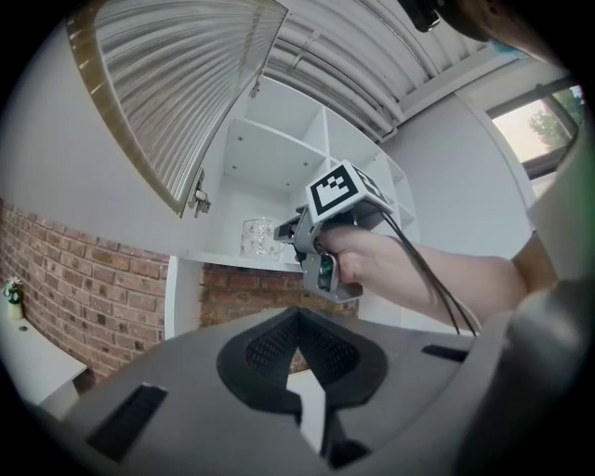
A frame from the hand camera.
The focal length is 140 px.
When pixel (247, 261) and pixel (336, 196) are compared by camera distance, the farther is pixel (247, 261).
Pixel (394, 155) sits 1147 millimetres from the camera.
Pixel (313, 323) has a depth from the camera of 86 millimetres.
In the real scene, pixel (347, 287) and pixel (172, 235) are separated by 227 millimetres, point to point.
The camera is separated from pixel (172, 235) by 129 millimetres.
